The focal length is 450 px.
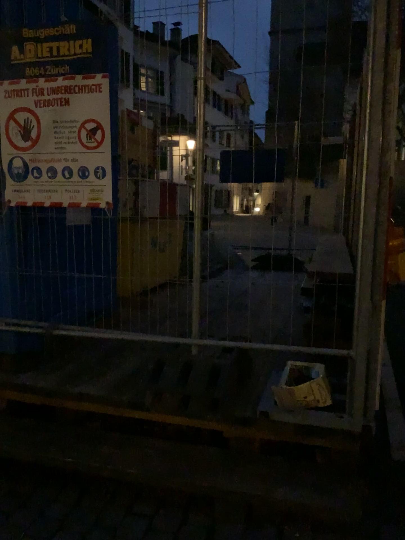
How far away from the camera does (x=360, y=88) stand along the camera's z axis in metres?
1.79

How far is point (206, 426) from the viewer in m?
2.03

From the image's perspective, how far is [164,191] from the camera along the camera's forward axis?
385cm

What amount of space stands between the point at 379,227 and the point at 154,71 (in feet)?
3.95

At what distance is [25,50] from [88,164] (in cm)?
62

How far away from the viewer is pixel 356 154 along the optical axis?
182cm

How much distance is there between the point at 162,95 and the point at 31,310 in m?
1.33

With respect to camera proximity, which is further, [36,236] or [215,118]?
[36,236]

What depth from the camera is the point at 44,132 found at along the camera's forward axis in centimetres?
220

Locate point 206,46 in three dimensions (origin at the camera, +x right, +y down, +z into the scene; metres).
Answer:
(0.02, -0.94, 1.94)

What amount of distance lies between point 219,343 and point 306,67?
1.25 m

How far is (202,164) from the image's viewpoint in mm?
2041

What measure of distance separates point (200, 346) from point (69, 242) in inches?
33.4

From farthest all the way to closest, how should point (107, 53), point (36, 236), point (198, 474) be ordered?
1. point (36, 236)
2. point (107, 53)
3. point (198, 474)

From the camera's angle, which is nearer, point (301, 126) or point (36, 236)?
point (301, 126)

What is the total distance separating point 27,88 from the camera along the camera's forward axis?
7.20 ft

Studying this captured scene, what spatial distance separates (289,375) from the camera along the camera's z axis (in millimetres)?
2402

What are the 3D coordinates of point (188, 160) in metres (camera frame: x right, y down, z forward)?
(-0.06, -0.47, 2.05)

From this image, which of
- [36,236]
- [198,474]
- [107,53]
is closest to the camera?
[198,474]

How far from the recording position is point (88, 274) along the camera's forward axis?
7.45 ft

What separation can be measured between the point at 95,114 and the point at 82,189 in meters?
0.36

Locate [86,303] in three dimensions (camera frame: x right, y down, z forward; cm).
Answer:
(-59, 20, 231)
